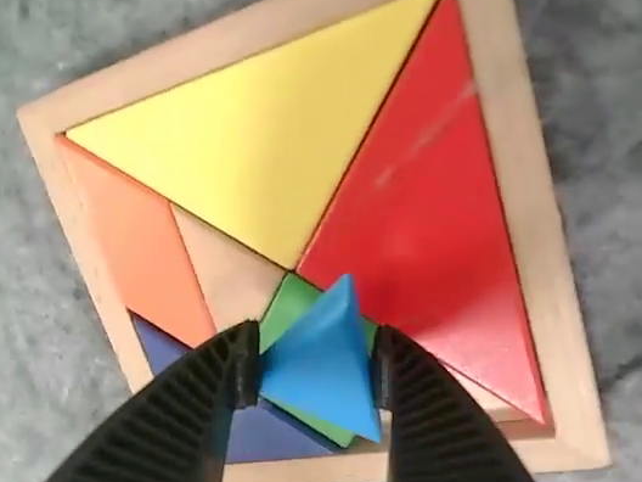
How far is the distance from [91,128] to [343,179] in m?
0.070

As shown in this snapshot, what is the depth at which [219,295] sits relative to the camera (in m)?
0.146

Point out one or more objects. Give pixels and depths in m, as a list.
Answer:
- square wooden tray [528, 207]: 0.116 m
- blue triangle [320, 375]: 0.115 m

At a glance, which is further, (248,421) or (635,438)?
(248,421)

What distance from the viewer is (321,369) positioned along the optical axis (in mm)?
114

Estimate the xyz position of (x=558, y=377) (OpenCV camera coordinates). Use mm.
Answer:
(52, 30, 125)

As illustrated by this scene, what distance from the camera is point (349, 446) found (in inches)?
5.87

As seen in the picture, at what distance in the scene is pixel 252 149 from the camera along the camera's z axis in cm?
13.1

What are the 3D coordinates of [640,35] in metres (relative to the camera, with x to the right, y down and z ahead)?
(0.061, -0.039, 0.108)

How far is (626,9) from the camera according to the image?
0.108 metres

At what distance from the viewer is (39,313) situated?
7.22 inches

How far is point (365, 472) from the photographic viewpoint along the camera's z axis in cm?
14.9

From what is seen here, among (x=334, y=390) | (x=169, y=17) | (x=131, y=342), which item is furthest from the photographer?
(x=131, y=342)

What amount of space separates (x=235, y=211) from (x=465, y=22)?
66 millimetres

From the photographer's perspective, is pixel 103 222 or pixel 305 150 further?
pixel 103 222

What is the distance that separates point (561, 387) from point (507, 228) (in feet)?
0.126

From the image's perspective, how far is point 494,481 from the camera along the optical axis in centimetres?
8.4

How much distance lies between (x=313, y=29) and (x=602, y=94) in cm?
6.0
